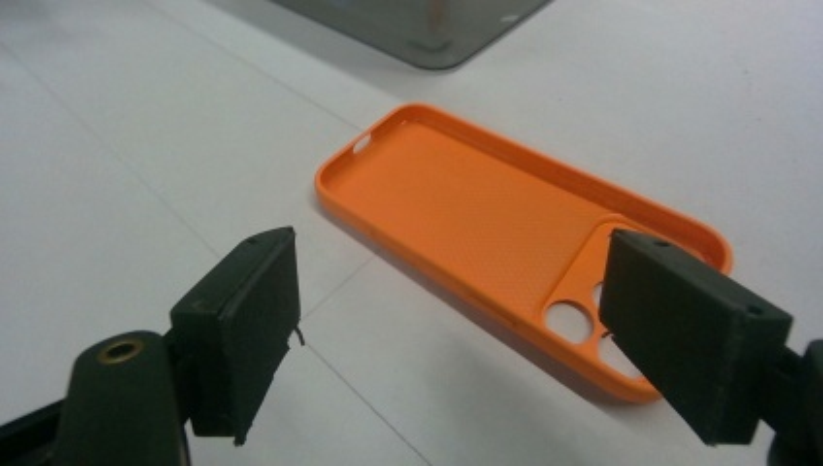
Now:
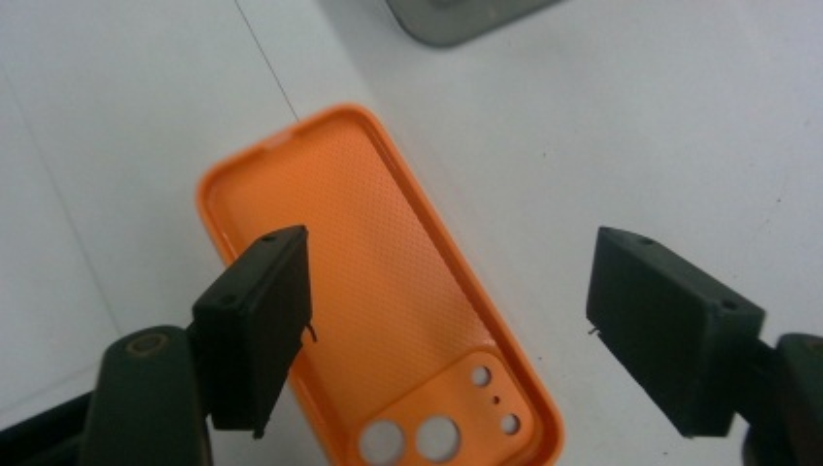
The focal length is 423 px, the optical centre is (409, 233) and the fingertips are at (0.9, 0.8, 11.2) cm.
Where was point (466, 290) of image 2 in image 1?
[570, 188]
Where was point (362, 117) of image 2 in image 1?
[422, 110]
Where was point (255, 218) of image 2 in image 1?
[371, 197]
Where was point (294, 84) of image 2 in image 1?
[347, 112]
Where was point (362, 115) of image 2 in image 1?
[423, 108]
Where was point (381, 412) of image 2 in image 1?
[551, 297]
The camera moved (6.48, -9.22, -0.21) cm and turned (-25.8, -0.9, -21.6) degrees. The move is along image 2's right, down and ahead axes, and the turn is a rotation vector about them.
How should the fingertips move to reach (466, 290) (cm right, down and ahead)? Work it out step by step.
Match in image 1: (570, 188)
Lens distortion: small
Corrected for the turn = (570, 188) rotated by (25.8, 0.9, 21.6) degrees = (644, 54)
Shift in y = 54 - 290 = -236 px
Pixels from centre = 54 - 233 = -179 px
Depth = (focal length · move down - pixels from centre · move ahead) / shift = (423 · (-9.22) - (-179) · (-0.21)) / (-236) = (-3900.06 - 37.59) / (-236) = -3937.65 / (-236) = 16.7 cm
Right of the camera = (x - centre x) · depth / focal length = (466 - 409) · 16.7 / 423 = 2.3 cm
Down from the camera = (y - centre y) · depth / focal length = (290 - 233) · 16.7 / 423 = 2.3 cm
From the fingertips = (right, down, depth) - fingertips = (2.3, 2.3, 16.7) - (0.9, 0.8, 11.2) = (1.4, 1.5, 5.5) cm
Between the fingers? no
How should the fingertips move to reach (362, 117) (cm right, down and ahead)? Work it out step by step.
Match in image 1: (422, 110)
Lens distortion: small
Corrected for the turn = (422, 110) rotated by (25.8, 0.9, 21.6) degrees = (533, -122)
Shift in y = -122 - 117 = -239 px
Pixels from centre = -122 - 233 = -355 px
Depth = (focal length · move down - pixels from centre · move ahead) / shift = (423 · (-9.22) - (-355) · (-0.21)) / (-239) = (-3900.06 - 74.55) / (-239) = -3974.61 / (-239) = 16.6 cm
Right of the camera = (x - centre x) · depth / focal length = (362 - 409) · 16.6 / 423 = -1.8 cm
Down from the camera = (y - centre y) · depth / focal length = (117 - 233) · 16.6 / 423 = -4.6 cm
From the fingertips = (right, down, depth) - fingertips = (-1.8, -4.6, 16.6) - (0.9, 0.8, 11.2) = (-2.7, -5.4, 5.4) cm
Between the fingers? no
